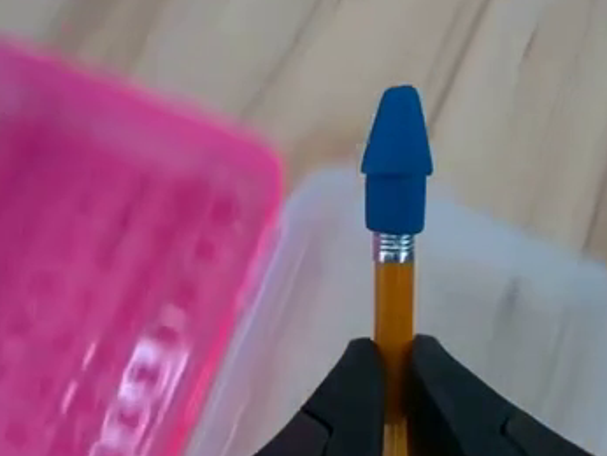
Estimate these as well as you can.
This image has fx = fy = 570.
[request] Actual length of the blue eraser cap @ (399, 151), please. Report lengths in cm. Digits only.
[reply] 2.4
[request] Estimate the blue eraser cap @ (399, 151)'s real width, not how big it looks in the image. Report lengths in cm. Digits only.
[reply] 1.1
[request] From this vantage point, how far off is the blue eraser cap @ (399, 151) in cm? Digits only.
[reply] 9.2
